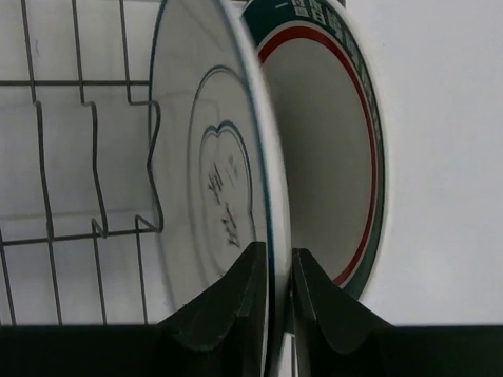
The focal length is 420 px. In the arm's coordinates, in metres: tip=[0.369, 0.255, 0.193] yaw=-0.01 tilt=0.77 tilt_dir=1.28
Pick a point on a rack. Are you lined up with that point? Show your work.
Rack: at (38, 158)
Going straight down, the gripper lands at: (214, 191)
Offset right in the picture ≈ -0.129 m
Offset up in the picture ≈ 0.030 m
Picture right, in the arm's axes = (cos(yaw), sin(yaw)) = (cos(-0.01), sin(-0.01)) = (1.000, -0.010)
Picture up, in the arm's axes = (-sin(yaw), cos(yaw)) = (0.010, 1.000)
Move = offset right × picture right + offset up × picture up = -0.129 × (1.000, -0.010) + 0.030 × (0.010, 1.000) = (-0.129, 0.031) m
New position = tip + move = (0.369, 0.255) + (-0.129, 0.031) = (0.240, 0.286) m
Distance to move = √((-0.129)² + 0.031²) = 0.133 m
Lined up (within 0.02 m)? 0.133 ≥ 0.02, so no
